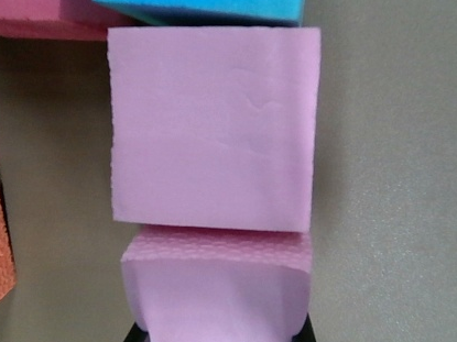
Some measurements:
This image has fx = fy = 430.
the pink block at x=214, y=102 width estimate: 0.059 metres
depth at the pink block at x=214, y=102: 0.123 metres
